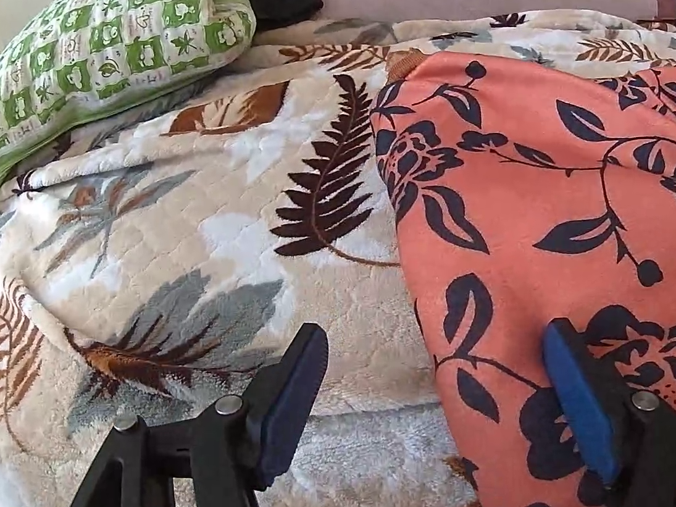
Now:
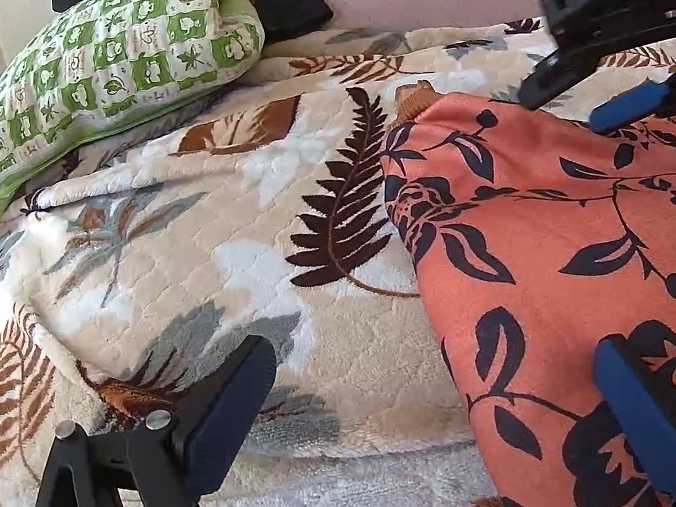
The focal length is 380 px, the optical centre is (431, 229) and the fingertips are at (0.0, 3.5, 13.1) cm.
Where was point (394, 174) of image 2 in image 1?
[385, 128]
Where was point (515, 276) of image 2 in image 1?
[489, 246]
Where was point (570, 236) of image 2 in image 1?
[549, 209]
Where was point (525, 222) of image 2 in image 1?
[506, 190]
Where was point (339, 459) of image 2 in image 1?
[315, 416]
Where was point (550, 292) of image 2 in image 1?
[521, 264]
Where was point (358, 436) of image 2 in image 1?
[334, 394]
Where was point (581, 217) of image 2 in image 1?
[564, 191]
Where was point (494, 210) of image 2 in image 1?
[477, 174]
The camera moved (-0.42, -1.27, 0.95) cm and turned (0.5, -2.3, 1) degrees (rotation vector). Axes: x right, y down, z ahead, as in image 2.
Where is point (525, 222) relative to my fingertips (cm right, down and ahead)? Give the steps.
In image 1: (506, 190)
Lens distortion: small
With the camera's turn undone = (506, 190) rotated by (-0.5, 2.3, -1) degrees = (521, 192)
Parallax in y = 192 - 222 = -30 px
Pixels from centre = 192 - 229 = -37 px
Depth = (focal length × move down - pixels from centre × move ahead) / parallax = (380 × (-1.27) - (-37) × 0.95) / (-30) = (-482.6 - (-35.15)) / (-30) = -447.45 / (-30) = 14.9 cm
Right of the camera = (x - centre x) × depth / focal length = (525 - 431) × 14.9 / 380 = 3.7 cm
Down from the camera = (y - centre y) × depth / focal length = (222 - 229) × 14.9 / 380 = -0.3 cm
From the fingertips = (right, down, depth) - fingertips = (3.7, -0.3, 14.9) - (0.0, 3.5, 13.1) = (3.7, -3.8, 1.8) cm
Between the fingers? no
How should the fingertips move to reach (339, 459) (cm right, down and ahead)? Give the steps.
In image 1: (315, 416)
Lens distortion: too large to triangulate
Depth by eye ≈ 12.4 cm
Right of the camera ≈ -3.6 cm
Down from the camera ≈ 8.9 cm
From the fingertips = (right, down, depth) - fingertips = (-3.6, 8.9, 12.4) - (0.0, 3.5, 13.1) = (-3.6, 5.4, -0.7) cm
Between the fingers? no
